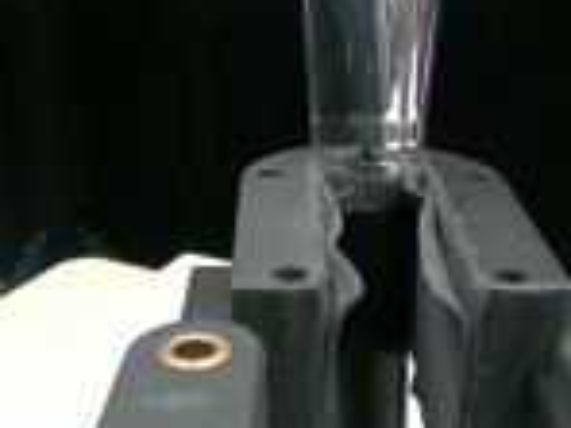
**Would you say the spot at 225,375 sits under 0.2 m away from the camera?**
Yes.

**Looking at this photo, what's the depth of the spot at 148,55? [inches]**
42.7

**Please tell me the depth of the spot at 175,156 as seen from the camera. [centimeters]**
110.6

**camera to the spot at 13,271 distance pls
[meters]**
1.381

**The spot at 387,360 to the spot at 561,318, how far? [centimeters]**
3.0

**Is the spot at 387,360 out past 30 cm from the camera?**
No.

